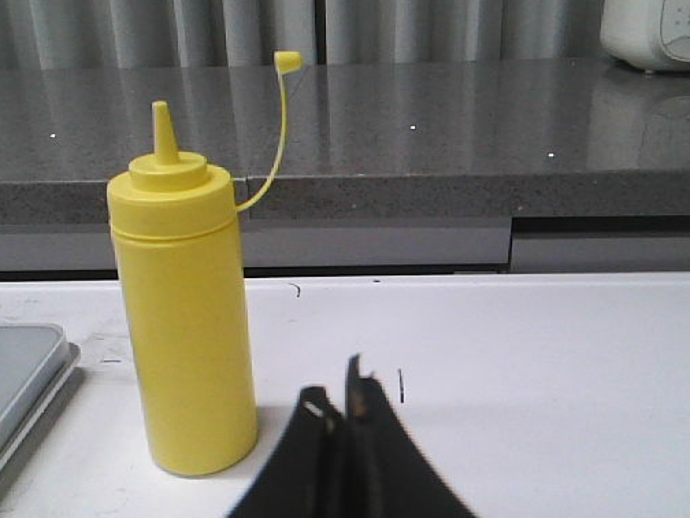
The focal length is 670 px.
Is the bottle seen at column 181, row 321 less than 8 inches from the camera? No.
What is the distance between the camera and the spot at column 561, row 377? About 17.9 inches.
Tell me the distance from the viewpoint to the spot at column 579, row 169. About 22.1 inches.
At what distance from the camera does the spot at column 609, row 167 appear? About 22.2 inches.
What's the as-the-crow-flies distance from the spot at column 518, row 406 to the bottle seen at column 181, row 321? About 8.7 inches.
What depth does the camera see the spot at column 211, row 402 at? About 14.1 inches.
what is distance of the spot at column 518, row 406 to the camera About 16.8 inches.
